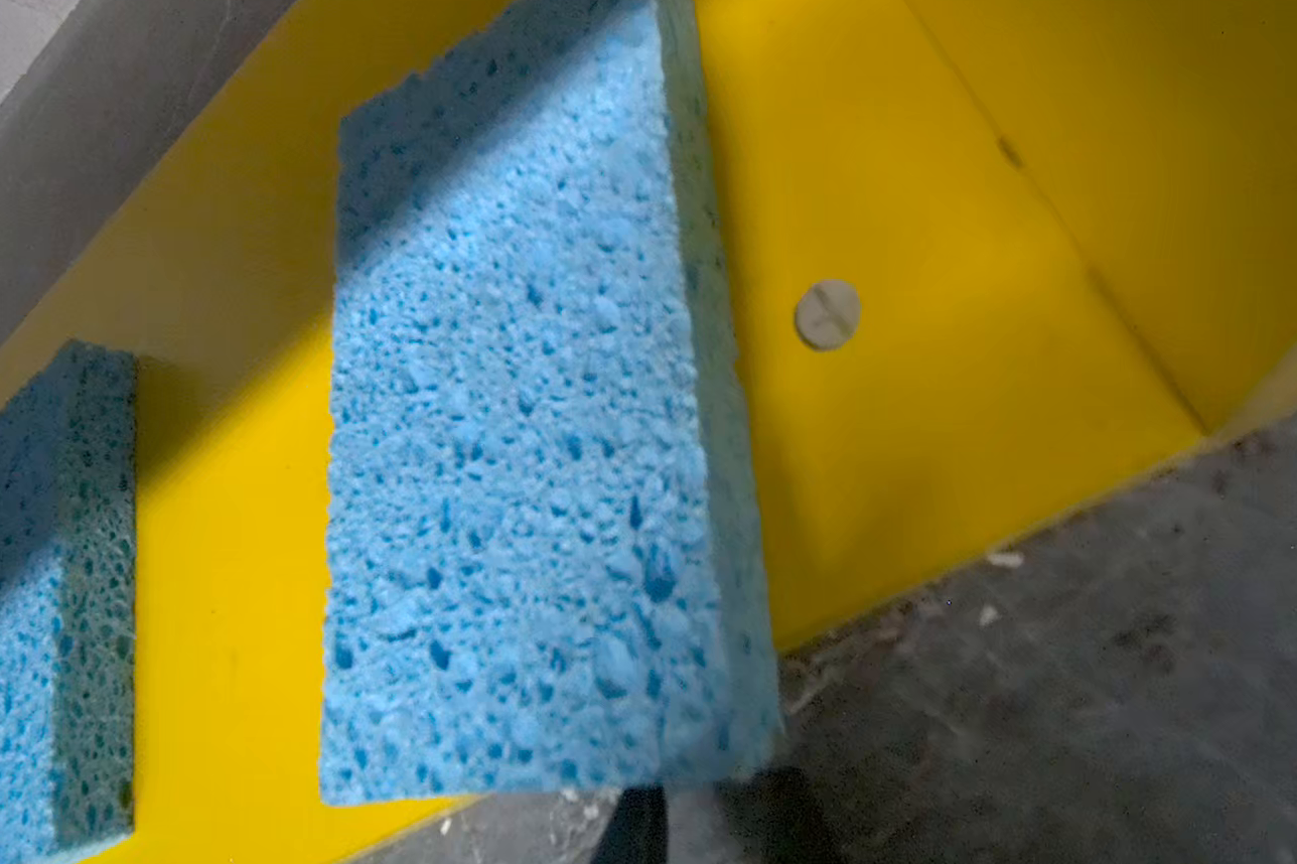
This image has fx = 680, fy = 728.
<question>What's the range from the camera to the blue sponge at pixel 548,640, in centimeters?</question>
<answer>9.0 centimeters.</answer>
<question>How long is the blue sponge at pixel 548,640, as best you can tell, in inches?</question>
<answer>4.7 inches.</answer>
